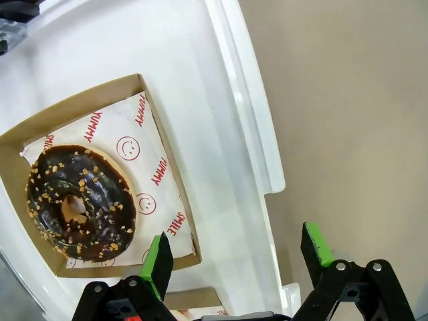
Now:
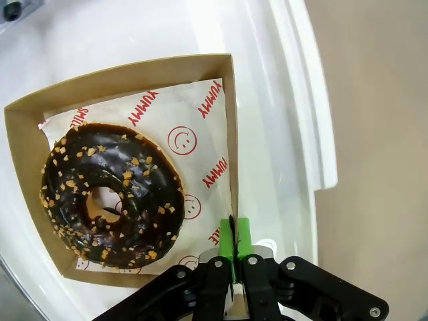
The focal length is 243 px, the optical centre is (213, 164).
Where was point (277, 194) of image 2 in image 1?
[232, 195]
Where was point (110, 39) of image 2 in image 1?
[84, 66]
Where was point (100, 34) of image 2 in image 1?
[76, 62]
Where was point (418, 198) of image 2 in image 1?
[387, 198]
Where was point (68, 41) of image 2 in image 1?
[51, 68]
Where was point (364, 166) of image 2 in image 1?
[322, 169]
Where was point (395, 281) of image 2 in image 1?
hidden
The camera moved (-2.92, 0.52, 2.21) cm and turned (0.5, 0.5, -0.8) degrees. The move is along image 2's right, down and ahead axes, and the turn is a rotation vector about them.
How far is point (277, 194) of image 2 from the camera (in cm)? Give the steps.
Match in image 1: (232, 195)
Lens distortion: small
With the camera's turn undone = (232, 195) rotated by (-0.5, -0.5, 0.8) degrees = (229, 197)
Parallax in x = 229 - 277 = -48 px
Pixels from centre = 229 - 213 = 16 px
Depth = (focal length * move right - pixels from centre * move ahead) / parallax = (243 * (-2.92) - 16 * 2.21) / (-48) = (-709.56 - 35.36) / (-48) = -744.92 / (-48) = 15.5 cm
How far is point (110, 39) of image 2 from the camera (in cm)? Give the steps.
Match in image 1: (84, 66)
Lens distortion: too large to triangulate
Depth ~ 12.0 cm
